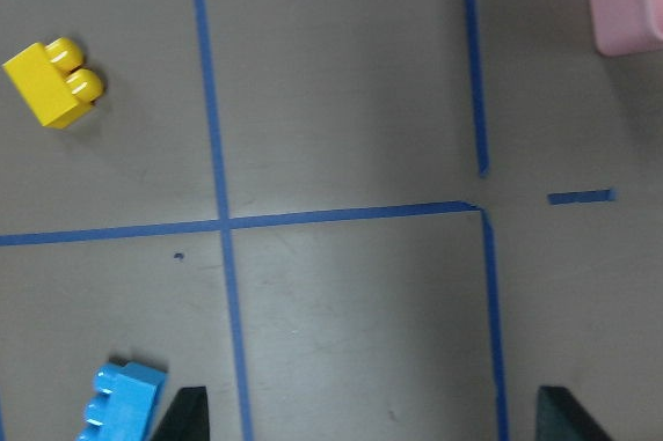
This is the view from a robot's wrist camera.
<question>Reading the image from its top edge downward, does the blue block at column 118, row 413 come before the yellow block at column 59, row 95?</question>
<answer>No.</answer>
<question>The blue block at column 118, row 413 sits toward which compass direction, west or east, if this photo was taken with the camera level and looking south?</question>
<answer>East.</answer>
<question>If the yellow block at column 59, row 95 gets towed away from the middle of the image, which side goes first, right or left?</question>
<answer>Left.</answer>
